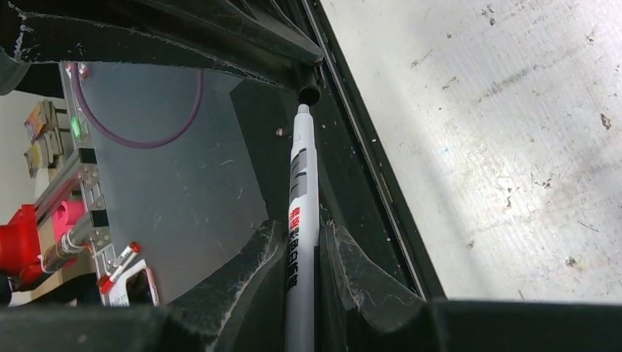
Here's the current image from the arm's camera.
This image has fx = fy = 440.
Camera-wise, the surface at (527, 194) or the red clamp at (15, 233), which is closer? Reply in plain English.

Comparing how far the surface at (527, 194) and the red clamp at (15, 233) are from the camera, the nearer is the surface at (527, 194).

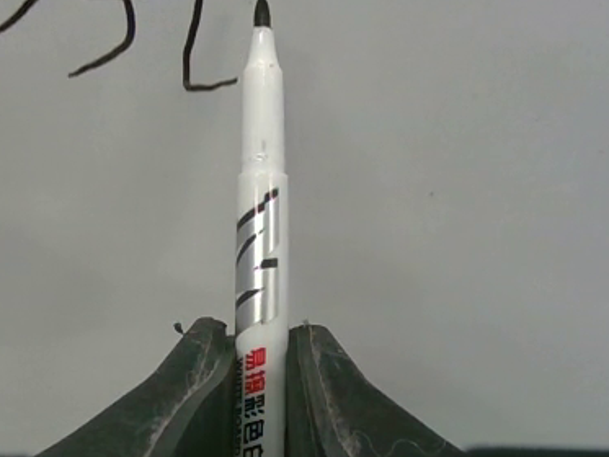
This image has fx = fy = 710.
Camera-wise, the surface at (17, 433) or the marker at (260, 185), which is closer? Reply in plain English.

Comparing how far the surface at (17, 433) and the marker at (260, 185) are from the camera, the nearer is the marker at (260, 185).

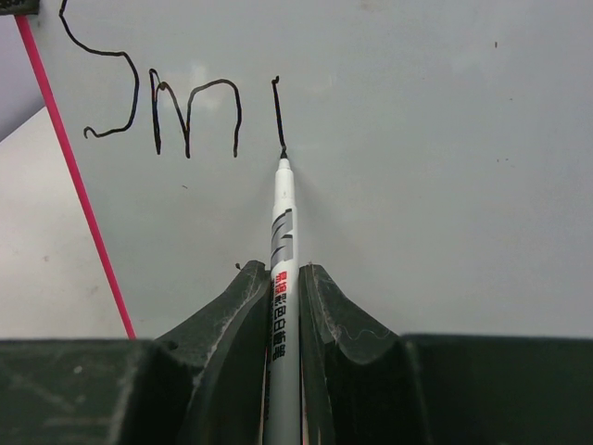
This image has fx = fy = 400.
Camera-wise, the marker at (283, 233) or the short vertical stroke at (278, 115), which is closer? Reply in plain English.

Comparing how far the marker at (283, 233) and the short vertical stroke at (278, 115) are from the camera, the nearer is the marker.

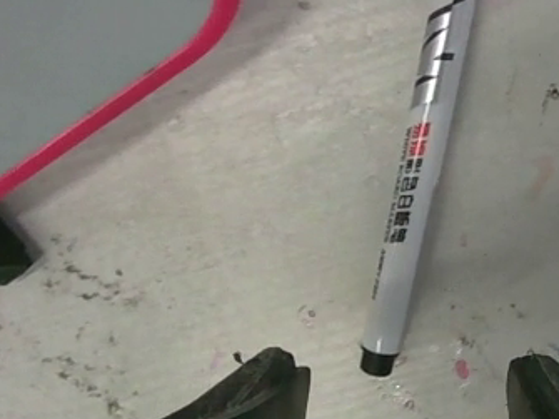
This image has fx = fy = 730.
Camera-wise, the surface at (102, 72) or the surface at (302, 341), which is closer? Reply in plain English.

Comparing how far the surface at (102, 72) and the surface at (302, 341) are from the camera, the nearer is the surface at (102, 72).

